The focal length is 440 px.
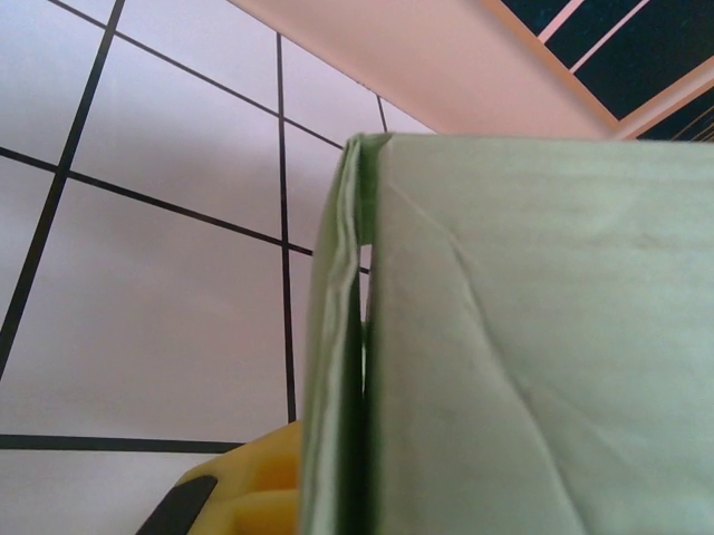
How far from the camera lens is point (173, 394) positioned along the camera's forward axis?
15.6 cm

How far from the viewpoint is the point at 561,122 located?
0.482m

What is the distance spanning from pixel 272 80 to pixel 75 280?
19.7 cm

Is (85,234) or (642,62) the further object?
(642,62)

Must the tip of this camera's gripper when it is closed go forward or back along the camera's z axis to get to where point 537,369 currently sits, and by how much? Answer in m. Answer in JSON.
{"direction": "back", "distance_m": 0.024}

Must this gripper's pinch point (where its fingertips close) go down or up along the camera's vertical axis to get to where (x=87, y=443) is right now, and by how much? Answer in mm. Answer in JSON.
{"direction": "down", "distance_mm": 18}

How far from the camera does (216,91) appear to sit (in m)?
0.252

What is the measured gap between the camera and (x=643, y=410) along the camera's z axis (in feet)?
0.223

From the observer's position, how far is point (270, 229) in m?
0.225

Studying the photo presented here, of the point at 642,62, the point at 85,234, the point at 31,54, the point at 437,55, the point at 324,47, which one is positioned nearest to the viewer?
the point at 85,234

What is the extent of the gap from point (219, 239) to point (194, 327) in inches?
1.84

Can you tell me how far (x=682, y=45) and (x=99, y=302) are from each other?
0.539 m

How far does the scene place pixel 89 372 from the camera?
0.466ft

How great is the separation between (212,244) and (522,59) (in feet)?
1.188

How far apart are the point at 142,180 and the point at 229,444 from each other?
117mm

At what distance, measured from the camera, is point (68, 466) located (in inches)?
4.99

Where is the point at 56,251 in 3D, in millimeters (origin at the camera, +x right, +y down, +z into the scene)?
(-105, -7, 154)

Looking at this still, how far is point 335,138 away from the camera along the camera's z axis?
1.008 ft

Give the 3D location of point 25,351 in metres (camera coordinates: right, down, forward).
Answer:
(-0.101, 0.025, 0.134)

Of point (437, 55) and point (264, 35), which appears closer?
point (264, 35)

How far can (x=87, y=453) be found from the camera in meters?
0.131

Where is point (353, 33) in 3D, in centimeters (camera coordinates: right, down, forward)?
(-0.2, -20.1, 37.3)

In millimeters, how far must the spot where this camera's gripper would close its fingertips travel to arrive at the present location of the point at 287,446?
24

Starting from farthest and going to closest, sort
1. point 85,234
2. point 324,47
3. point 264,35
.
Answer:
point 324,47, point 264,35, point 85,234

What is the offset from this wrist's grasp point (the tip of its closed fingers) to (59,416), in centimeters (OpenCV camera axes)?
(-9.0, 1.0, 3.8)

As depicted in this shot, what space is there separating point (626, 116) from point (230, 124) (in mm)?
454

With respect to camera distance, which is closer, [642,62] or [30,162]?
[30,162]
